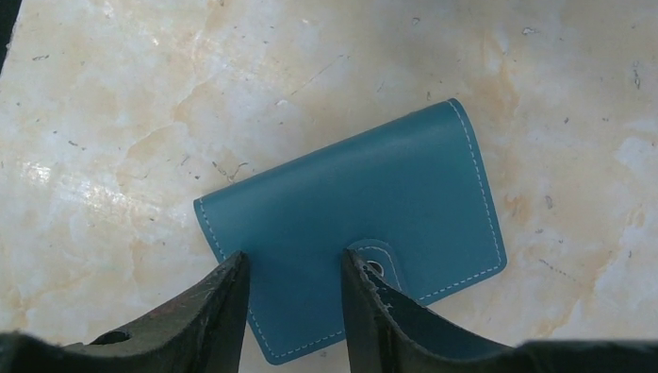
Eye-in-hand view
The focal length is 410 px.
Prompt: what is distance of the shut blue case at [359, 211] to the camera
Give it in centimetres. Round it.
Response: Approximately 15 cm.

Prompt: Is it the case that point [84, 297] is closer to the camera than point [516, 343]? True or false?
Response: True.

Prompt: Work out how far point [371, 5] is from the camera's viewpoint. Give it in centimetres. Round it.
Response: Approximately 16 cm.

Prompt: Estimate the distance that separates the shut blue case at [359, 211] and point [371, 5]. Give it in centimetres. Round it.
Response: Approximately 8 cm.

